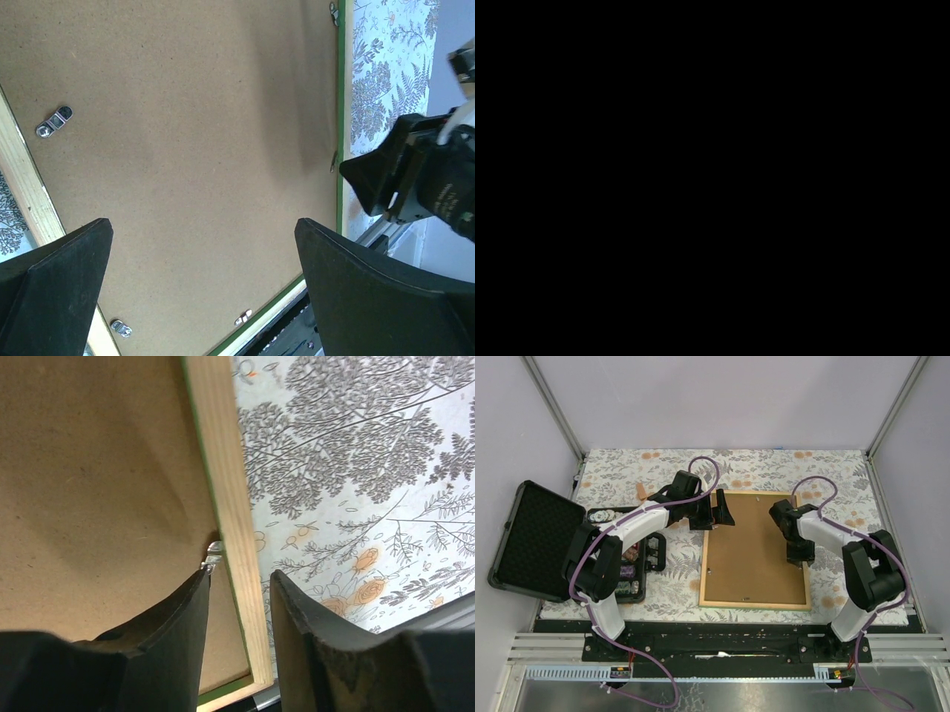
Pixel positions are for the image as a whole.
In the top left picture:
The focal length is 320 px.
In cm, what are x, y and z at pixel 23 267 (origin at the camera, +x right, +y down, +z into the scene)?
(-5.7, 2.4, 7.9)

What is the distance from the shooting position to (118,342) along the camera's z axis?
0.791 ft

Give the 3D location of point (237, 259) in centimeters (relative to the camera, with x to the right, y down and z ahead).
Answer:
(0.0, 8.2, 32.2)

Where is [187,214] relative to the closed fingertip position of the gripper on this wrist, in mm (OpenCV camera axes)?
(-26, 10, 115)

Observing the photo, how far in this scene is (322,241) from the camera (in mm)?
118

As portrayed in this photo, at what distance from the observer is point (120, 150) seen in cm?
20.9

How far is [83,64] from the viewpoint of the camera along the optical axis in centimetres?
18.0

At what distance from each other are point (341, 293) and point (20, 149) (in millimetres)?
169

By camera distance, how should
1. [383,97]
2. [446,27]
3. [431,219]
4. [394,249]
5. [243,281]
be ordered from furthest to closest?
1. [431,219]
2. [394,249]
3. [446,27]
4. [383,97]
5. [243,281]

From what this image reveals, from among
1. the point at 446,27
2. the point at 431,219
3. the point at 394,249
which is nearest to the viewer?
the point at 446,27

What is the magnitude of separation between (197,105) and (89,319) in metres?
0.170

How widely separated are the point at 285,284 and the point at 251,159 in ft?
0.623

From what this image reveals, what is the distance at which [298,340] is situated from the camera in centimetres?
46.9

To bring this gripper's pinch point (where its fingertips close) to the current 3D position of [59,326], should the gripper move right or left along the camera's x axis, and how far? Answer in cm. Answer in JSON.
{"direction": "left", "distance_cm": 3.8}

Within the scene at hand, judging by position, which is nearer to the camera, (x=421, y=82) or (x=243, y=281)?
(x=243, y=281)

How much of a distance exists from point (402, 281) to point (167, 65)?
195mm

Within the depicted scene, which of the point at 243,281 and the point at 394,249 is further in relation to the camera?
the point at 394,249

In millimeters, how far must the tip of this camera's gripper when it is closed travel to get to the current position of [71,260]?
63

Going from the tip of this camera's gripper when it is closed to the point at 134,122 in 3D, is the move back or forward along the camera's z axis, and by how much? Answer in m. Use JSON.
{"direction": "forward", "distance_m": 0.063}

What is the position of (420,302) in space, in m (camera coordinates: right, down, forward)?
(0.036, 0.025, 0.066)

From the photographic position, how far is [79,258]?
105 mm

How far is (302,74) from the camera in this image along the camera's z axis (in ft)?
1.031

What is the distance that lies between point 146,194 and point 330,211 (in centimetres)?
27.5

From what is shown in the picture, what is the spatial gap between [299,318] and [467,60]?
36.5 centimetres

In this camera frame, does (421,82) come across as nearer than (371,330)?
No

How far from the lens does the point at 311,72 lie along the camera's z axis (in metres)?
0.322

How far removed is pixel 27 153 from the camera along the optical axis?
165mm
